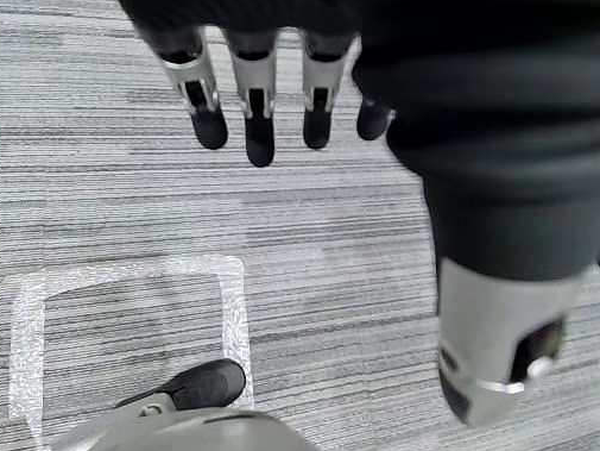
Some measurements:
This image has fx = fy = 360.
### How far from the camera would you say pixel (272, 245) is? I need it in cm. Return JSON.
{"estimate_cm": 59.4}

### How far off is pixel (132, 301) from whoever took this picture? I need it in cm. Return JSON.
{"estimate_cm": 52.8}

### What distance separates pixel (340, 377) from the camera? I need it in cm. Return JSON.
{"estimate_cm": 58.2}

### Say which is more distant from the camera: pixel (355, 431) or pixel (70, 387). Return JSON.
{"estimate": "pixel (355, 431)"}

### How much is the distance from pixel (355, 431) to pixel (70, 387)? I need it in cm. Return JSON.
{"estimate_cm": 42.1}

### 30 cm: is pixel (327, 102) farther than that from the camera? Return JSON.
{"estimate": false}

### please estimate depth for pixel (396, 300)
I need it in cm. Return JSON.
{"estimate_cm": 63.3}

